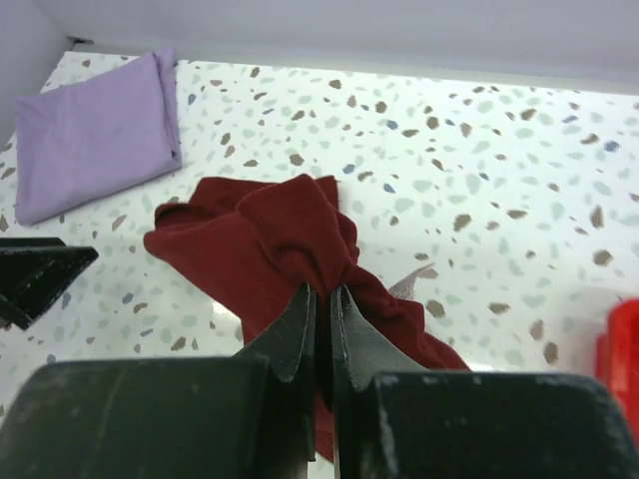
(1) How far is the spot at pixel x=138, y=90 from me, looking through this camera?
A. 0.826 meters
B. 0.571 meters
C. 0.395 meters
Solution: B. 0.571 meters
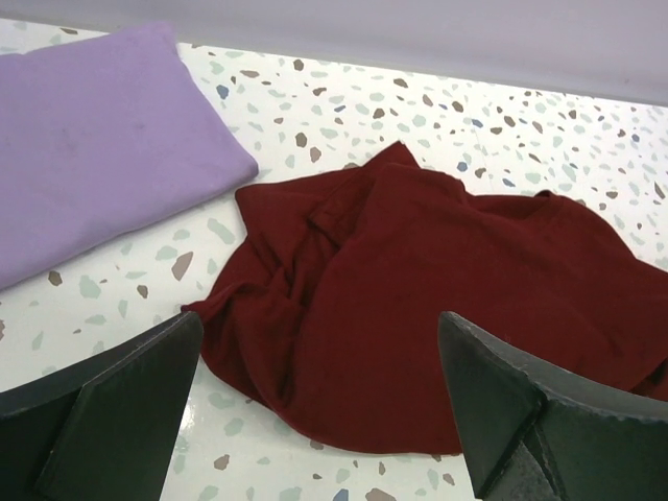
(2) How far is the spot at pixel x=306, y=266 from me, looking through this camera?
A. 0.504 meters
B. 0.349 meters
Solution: B. 0.349 meters
